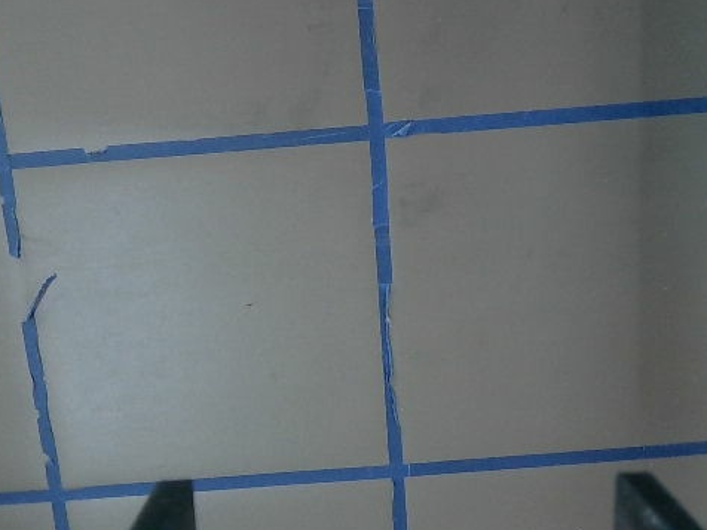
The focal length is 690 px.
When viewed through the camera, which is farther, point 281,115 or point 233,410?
point 233,410

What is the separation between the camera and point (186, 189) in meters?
0.454

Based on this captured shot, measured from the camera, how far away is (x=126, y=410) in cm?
49.0

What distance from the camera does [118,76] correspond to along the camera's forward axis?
0.436 meters

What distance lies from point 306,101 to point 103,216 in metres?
0.156

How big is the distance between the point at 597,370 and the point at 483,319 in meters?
0.089

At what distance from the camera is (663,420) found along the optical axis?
0.492m

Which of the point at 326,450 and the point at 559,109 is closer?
the point at 559,109

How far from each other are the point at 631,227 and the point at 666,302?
5.9cm

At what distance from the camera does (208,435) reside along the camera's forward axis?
1.623ft

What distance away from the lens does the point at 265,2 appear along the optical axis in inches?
16.78

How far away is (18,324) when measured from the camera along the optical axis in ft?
1.558

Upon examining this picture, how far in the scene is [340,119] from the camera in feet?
1.455

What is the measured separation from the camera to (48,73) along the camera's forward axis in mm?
436

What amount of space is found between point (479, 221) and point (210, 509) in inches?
11.21

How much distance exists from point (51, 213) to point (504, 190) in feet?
0.990

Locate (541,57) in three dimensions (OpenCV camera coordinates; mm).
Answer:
(120, -133, 434)

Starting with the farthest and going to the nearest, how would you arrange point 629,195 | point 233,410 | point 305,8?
point 233,410
point 629,195
point 305,8

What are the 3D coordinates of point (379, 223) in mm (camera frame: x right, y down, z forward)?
(17, -28, 459)

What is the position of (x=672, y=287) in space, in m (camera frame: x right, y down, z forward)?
(0.218, 0.015, 0.470)

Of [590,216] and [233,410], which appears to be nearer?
[590,216]

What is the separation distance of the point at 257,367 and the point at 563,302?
216 millimetres

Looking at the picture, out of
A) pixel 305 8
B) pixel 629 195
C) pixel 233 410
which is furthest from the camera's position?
pixel 233 410
